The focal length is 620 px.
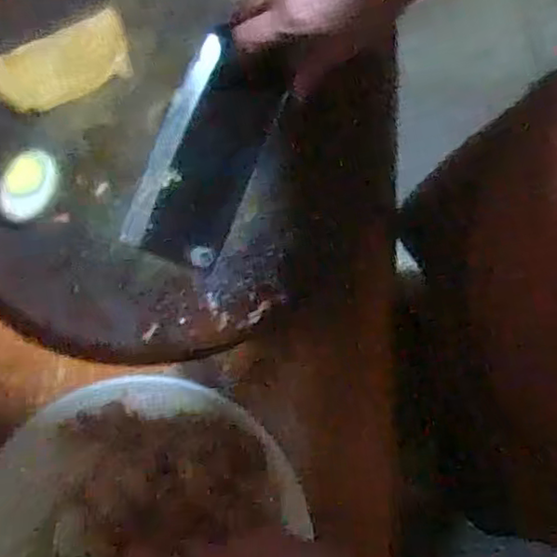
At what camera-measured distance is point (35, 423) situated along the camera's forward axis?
47.0cm

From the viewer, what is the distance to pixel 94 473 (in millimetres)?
456

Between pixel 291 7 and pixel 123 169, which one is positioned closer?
pixel 291 7

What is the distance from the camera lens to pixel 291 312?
467mm

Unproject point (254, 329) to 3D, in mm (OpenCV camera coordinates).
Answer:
(-18, 37, 468)

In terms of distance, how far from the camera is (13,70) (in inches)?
19.53

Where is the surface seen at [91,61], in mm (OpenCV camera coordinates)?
(-154, -178, 498)

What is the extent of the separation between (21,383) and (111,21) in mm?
299

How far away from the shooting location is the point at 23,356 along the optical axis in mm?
506

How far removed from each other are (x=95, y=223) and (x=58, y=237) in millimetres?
30

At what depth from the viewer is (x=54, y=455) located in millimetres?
462

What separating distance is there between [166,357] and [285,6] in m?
0.277

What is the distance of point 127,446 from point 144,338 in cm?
7.7

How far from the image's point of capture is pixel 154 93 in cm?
49.8

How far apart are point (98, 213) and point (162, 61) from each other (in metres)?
0.136

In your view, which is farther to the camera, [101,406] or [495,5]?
[101,406]

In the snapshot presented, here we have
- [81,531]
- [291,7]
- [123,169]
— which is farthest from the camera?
[123,169]

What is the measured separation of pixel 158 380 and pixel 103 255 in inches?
4.09

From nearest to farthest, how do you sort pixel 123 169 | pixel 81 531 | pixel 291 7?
pixel 291 7 < pixel 81 531 < pixel 123 169

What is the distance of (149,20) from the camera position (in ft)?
1.631

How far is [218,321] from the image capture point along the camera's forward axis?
1.538 feet

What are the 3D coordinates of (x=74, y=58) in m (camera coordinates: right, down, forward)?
(-0.169, -0.182, 0.500)

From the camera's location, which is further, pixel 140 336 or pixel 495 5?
pixel 140 336
